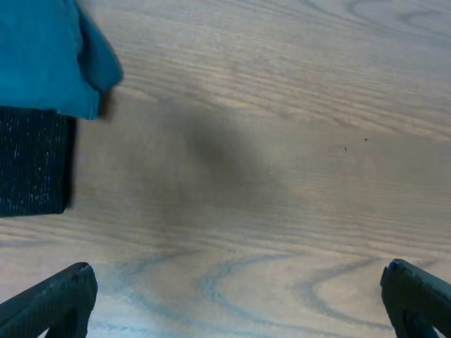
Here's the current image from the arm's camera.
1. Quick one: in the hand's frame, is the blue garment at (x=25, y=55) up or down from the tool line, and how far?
4.5 centimetres up
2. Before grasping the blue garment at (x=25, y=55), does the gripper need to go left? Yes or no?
yes
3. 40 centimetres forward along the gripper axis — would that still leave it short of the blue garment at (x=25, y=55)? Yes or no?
no
